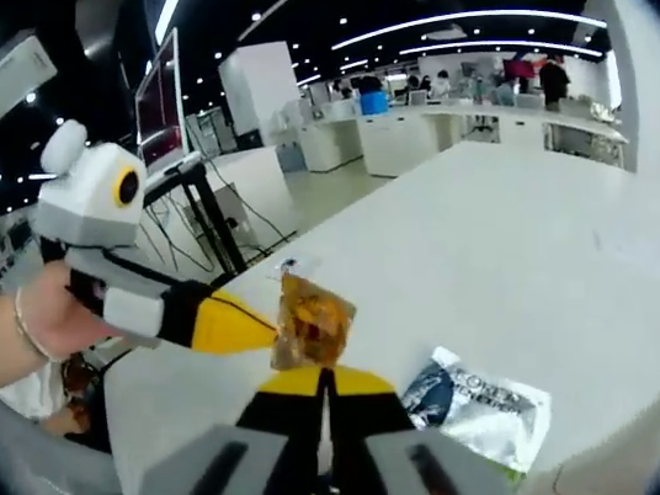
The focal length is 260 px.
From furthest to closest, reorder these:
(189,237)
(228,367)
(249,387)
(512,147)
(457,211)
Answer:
1. (189,237)
2. (512,147)
3. (457,211)
4. (228,367)
5. (249,387)

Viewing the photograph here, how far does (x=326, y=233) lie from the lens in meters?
0.490

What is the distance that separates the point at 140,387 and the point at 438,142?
9.410ft

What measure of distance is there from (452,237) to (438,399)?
238 millimetres

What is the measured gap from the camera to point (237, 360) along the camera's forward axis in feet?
0.902

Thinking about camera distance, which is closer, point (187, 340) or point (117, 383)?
point (187, 340)

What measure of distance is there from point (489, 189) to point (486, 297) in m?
0.289

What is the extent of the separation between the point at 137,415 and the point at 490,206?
24.52 inches

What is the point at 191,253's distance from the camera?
62.11 inches

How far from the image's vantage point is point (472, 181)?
468 millimetres

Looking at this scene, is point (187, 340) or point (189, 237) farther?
point (189, 237)

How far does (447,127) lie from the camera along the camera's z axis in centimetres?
221.7

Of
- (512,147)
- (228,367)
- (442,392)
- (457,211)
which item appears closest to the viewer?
(442,392)

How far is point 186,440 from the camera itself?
7.15 inches

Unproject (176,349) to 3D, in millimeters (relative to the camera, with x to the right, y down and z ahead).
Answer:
(-235, 156, 324)

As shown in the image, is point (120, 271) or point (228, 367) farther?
point (228, 367)

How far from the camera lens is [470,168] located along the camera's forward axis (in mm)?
533

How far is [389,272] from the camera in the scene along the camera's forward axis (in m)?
0.325

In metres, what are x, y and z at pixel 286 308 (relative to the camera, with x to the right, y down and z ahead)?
(-0.023, 0.032, 0.131)

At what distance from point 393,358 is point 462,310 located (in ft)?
0.280

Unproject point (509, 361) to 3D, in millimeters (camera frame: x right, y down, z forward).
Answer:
(151, 94, 162)

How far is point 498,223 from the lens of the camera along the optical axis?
32.3 centimetres

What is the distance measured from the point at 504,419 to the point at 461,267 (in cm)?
18.9
